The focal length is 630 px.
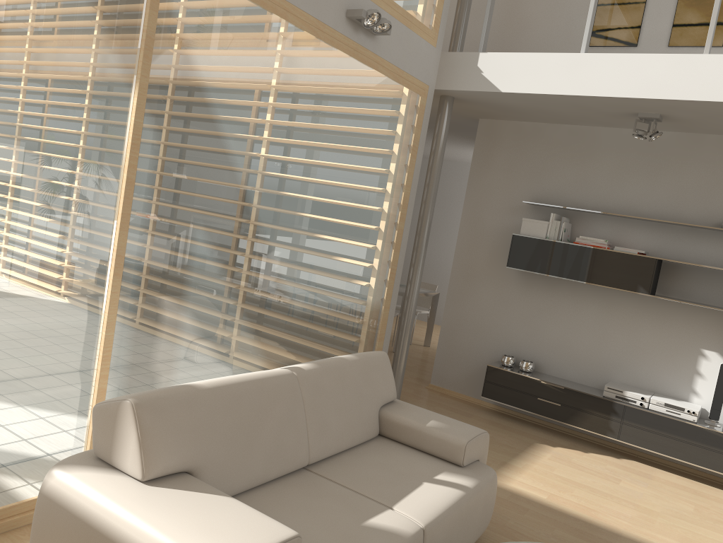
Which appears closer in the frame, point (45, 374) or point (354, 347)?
point (45, 374)

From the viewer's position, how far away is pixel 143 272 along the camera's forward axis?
305 centimetres

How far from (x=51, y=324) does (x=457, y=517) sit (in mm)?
1978

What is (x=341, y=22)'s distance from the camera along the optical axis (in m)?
3.94

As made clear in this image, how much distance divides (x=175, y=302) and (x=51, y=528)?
133 cm

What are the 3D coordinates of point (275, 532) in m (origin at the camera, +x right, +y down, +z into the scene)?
(-0.27, 0.82, 1.98)

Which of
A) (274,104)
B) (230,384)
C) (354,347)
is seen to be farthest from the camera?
(354,347)

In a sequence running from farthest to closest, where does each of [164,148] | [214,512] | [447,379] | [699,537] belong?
1. [447,379]
2. [699,537]
3. [164,148]
4. [214,512]

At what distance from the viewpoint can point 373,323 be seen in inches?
197

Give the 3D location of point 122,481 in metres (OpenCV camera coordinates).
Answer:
(-0.81, 0.71, 2.13)

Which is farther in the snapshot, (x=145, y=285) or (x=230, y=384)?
(x=145, y=285)

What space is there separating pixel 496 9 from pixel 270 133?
345cm

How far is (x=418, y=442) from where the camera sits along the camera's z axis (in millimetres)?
3294

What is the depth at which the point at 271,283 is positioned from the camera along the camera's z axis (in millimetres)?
3864

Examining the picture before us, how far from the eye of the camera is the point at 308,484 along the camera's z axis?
2691mm

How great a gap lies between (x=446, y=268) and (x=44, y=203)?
27.0 ft

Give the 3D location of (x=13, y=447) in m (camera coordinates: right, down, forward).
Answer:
(-1.49, 0.75, 2.68)

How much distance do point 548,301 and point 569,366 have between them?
1.98 feet

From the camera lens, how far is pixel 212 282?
3.45 metres

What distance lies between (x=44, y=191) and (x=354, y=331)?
2.66 metres

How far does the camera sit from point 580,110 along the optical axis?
16.3 feet

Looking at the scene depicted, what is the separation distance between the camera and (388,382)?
3524mm

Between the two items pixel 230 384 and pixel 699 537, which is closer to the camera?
pixel 230 384
